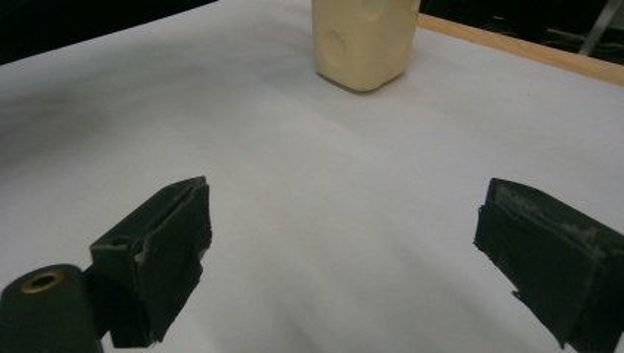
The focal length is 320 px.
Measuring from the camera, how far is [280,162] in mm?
260

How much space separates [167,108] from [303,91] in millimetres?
140

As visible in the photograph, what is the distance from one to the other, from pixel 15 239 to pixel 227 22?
1.250 ft

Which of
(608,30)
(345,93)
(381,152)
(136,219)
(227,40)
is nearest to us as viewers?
(136,219)

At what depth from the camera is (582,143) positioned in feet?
0.849

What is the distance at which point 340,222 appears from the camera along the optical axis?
8.50 inches

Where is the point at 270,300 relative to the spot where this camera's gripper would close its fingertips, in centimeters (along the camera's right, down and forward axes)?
(-3.2, 6.4, 6.9)

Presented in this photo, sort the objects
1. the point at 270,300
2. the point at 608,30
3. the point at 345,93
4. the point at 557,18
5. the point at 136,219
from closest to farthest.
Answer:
the point at 136,219 → the point at 270,300 → the point at 345,93 → the point at 608,30 → the point at 557,18

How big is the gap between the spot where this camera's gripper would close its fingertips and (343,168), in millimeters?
140

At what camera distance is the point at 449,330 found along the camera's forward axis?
165mm

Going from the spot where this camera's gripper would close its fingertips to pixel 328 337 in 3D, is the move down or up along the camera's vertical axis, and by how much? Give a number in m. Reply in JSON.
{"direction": "down", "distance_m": 0.078}

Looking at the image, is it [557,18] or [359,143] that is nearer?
[359,143]

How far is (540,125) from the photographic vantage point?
0.277 meters

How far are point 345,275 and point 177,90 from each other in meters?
0.274

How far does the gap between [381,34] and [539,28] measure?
5.576 feet

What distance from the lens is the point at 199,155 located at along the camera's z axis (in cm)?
27.1

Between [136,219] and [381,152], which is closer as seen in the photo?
[136,219]

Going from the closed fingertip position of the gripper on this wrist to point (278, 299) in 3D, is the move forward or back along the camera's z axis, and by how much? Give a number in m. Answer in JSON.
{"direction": "forward", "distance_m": 0.069}

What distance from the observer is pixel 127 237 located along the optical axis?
6.1 centimetres

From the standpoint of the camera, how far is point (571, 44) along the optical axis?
1.482 metres

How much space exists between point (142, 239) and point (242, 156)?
209 millimetres

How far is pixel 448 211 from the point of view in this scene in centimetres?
21.8

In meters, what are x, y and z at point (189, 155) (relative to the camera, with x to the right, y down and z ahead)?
(-0.104, -0.018, 0.271)

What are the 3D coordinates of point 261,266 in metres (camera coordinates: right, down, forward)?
(-0.031, 0.056, 0.196)

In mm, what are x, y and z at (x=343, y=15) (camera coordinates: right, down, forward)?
(28, -138, 274)

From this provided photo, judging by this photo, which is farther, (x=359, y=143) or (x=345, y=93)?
(x=345, y=93)

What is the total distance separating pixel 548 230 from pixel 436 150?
0.664 feet
